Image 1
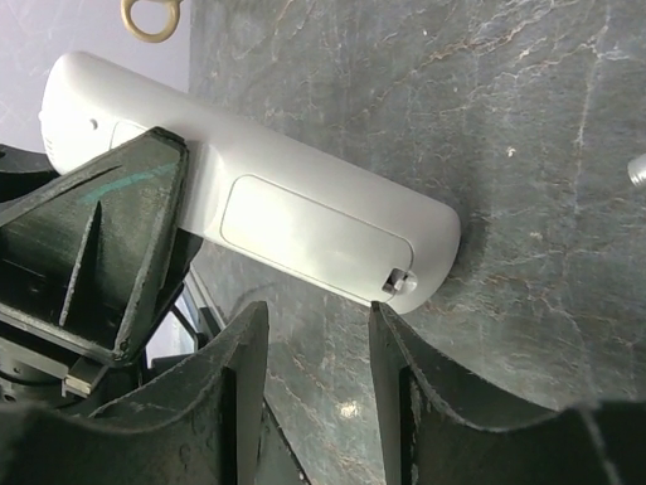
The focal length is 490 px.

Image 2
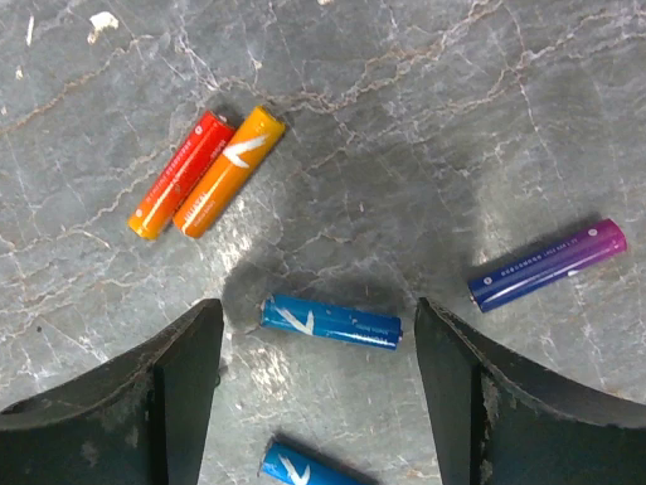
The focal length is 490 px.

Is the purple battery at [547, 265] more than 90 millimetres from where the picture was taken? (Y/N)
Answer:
Y.
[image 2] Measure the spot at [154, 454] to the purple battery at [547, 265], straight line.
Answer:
That's roughly 110 millimetres.
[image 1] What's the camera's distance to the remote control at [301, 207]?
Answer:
152 millimetres.
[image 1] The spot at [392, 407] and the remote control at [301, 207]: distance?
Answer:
Straight line: 70 millimetres.
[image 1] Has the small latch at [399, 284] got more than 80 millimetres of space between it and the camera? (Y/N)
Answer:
Y.
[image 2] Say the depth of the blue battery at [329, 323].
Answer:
I'd estimate 147 millimetres.
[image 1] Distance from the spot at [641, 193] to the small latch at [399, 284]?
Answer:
Close to 72 millimetres.
